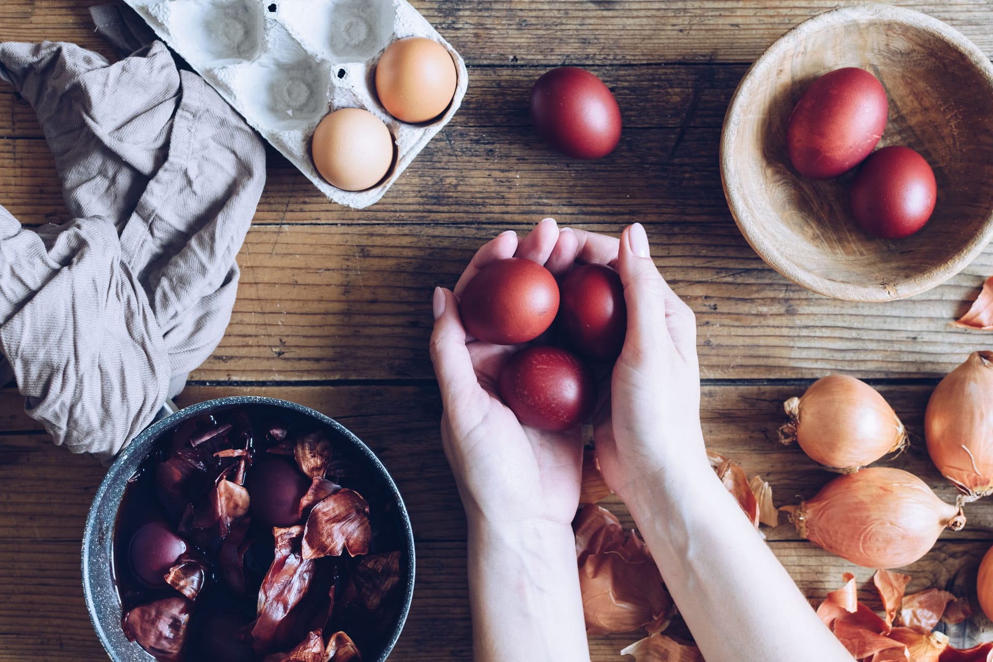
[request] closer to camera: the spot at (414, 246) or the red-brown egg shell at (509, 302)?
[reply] The red-brown egg shell at (509, 302)
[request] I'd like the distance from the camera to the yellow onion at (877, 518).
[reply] Approx. 48.3 cm
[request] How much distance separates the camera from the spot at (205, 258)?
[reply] Approx. 47.9 cm
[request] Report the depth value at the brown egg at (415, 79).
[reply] Approx. 46.3 cm
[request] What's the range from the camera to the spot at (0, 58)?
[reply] Approx. 49.1 cm
